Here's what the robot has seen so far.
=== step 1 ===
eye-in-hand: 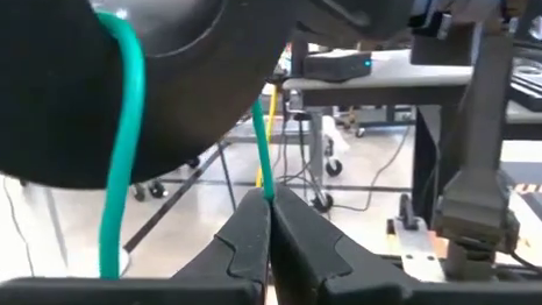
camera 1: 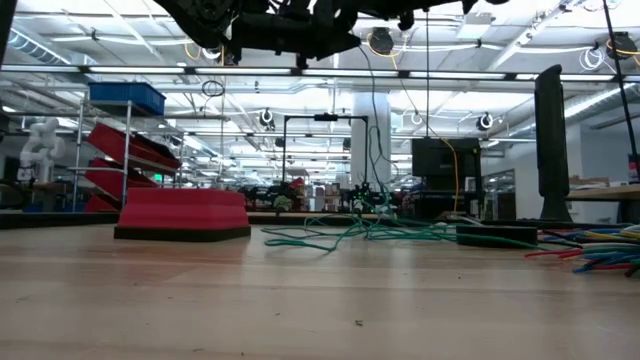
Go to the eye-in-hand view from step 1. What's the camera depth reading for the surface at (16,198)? 2.62 m
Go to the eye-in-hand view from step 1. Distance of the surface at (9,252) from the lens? 1.98 m
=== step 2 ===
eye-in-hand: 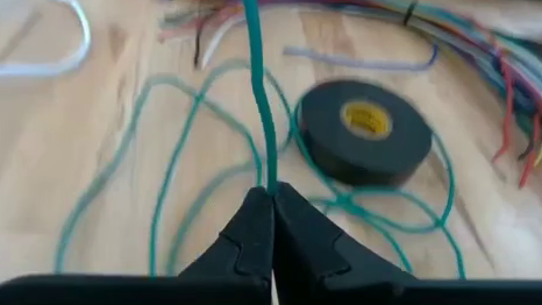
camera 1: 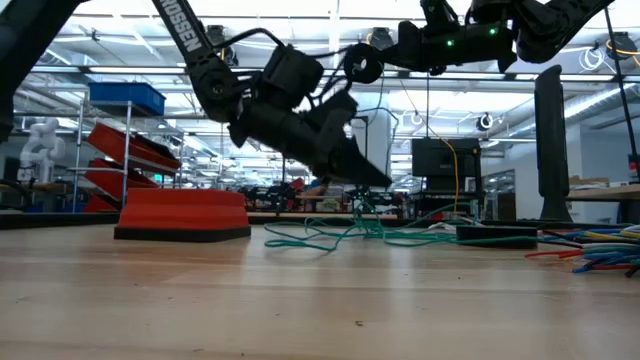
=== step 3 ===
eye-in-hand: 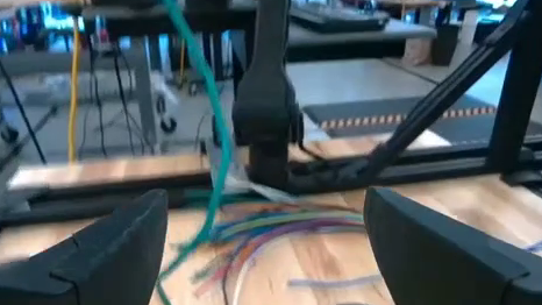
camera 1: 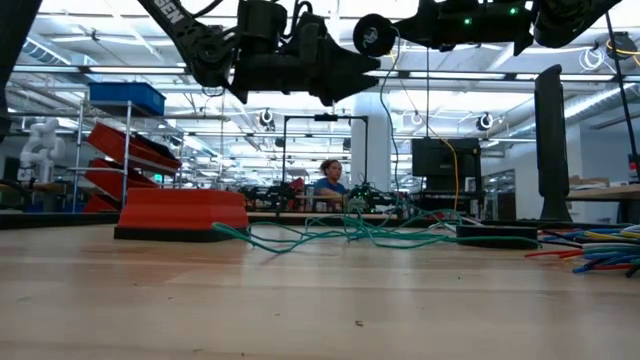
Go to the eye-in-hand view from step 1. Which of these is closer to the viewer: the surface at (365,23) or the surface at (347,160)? the surface at (365,23)
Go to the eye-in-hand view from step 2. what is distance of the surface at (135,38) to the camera 0.27 m
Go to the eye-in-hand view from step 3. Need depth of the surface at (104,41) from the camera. 0.81 m
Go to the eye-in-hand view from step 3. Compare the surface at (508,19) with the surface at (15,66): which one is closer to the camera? the surface at (508,19)
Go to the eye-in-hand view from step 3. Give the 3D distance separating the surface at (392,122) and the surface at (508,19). 2.22 m
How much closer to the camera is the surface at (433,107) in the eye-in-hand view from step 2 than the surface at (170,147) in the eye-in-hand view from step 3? 2.06 m
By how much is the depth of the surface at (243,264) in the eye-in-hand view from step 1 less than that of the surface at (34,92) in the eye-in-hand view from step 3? 2.10 m
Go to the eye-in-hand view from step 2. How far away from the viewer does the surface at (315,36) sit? 0.31 m
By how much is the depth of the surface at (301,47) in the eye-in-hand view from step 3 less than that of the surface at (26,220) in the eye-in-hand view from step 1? 1.47 m
